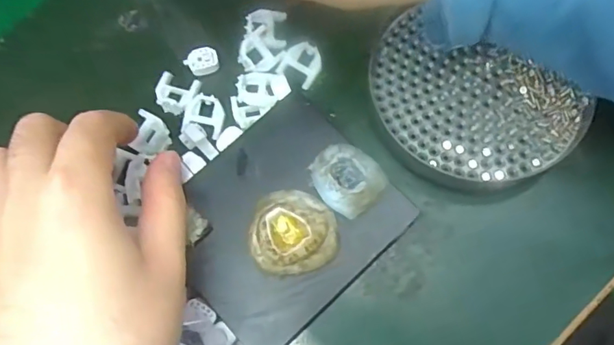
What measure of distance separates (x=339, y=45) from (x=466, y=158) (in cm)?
9.8

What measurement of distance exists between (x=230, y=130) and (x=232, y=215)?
54 mm

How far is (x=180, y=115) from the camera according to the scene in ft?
0.93

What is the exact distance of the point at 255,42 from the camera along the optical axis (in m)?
0.29

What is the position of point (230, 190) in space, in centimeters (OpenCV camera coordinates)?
(-3.8, 0.9, 25.1)

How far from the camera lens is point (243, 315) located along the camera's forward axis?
239 millimetres

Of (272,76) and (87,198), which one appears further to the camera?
(272,76)

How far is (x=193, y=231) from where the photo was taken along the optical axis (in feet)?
0.79

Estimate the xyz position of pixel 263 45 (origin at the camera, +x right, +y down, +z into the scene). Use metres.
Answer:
(-0.025, -0.072, 0.288)

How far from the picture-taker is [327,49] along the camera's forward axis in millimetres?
295

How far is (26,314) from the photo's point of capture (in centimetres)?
17.5

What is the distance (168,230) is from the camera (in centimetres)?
21.3

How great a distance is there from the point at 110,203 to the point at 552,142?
21.4 centimetres

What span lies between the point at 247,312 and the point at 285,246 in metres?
0.04

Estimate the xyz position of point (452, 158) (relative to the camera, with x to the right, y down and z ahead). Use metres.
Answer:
(0.075, -0.007, 0.265)

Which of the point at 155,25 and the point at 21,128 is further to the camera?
the point at 155,25

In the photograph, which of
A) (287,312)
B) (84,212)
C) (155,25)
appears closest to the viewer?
(84,212)

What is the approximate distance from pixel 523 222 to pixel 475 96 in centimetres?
7.5

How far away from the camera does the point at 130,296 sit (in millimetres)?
181

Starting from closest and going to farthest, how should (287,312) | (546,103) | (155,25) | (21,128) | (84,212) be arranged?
(84,212)
(21,128)
(287,312)
(546,103)
(155,25)

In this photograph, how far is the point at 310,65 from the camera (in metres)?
0.29
